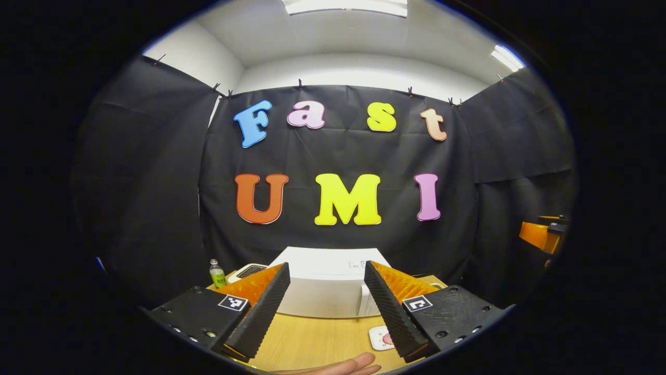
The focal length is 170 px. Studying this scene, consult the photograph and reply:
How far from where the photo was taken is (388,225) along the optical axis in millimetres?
770

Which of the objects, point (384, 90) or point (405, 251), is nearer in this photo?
point (405, 251)

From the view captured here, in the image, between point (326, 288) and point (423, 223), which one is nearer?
point (326, 288)

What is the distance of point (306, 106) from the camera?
0.88 meters

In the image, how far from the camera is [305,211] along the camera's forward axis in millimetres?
787

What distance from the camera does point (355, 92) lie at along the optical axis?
89.6 centimetres

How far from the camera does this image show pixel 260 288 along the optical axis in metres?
0.09

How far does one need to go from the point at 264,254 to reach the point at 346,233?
0.44 metres

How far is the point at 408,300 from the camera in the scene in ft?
0.21

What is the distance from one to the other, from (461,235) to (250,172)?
1238 millimetres

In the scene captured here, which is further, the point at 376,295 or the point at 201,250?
the point at 201,250

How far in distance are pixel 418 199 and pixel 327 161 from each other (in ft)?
1.70

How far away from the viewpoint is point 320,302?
0.38m

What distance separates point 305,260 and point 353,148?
639mm

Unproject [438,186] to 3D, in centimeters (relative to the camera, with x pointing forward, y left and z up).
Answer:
(76.8, -58.7, 1.9)

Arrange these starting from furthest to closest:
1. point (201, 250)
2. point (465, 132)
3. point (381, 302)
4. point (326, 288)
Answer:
point (465, 132)
point (201, 250)
point (326, 288)
point (381, 302)

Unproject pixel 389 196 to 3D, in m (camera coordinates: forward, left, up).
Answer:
(0.797, -0.297, -0.041)

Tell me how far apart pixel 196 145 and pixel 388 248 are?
1222mm

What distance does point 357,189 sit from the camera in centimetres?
80.4

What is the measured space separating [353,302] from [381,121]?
38.62 inches

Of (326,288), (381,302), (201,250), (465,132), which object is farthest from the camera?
(465,132)

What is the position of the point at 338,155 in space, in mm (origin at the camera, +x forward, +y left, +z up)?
(835, -42, 197)

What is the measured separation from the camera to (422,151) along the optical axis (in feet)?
2.65
